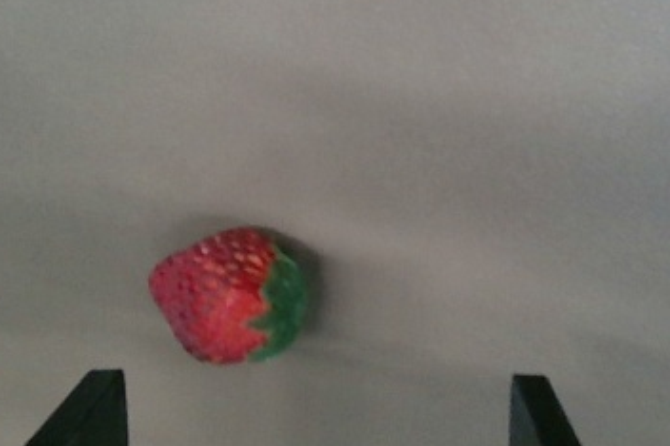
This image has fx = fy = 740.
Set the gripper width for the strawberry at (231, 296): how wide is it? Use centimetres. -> 3.3
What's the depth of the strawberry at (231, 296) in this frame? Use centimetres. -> 17.0
